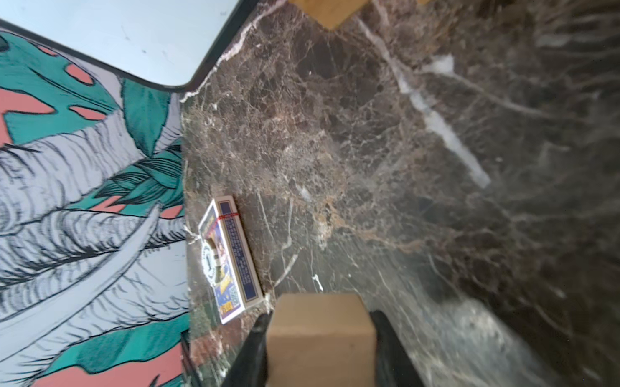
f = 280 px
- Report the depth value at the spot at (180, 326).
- About 48.4 cm from the camera.
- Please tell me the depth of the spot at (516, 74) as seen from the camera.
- Approximately 8.0 cm.
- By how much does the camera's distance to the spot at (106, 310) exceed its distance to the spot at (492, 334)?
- Roughly 31.0 cm.
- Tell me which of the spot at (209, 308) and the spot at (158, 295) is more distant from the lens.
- the spot at (158, 295)
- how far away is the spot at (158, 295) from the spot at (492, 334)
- 46.6 cm
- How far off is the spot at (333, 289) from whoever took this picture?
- Somewhere near 16.1 cm.
